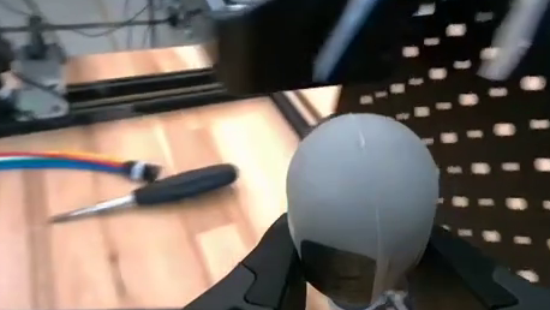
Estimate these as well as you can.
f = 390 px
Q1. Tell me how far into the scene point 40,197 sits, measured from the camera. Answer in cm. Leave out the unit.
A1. 45.4

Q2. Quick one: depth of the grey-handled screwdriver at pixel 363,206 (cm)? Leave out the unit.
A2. 7.0

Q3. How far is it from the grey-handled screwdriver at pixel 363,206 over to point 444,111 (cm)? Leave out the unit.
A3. 16.0

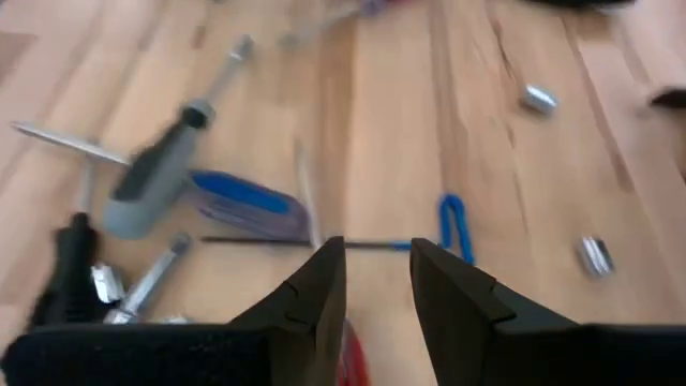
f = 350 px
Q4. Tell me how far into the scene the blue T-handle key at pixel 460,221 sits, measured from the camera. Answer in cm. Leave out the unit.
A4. 23.5

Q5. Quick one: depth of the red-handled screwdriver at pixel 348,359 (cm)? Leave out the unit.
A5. 18.7

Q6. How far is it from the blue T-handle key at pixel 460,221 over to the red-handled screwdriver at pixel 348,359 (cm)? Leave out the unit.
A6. 11.4

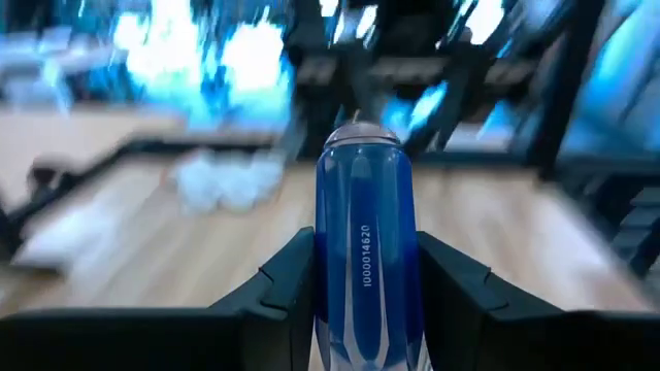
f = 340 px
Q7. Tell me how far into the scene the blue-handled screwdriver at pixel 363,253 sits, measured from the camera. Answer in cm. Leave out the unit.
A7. 8.7

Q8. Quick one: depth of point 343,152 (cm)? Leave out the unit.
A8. 9.7

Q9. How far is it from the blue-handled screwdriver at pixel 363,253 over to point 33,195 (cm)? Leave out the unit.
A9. 64.5

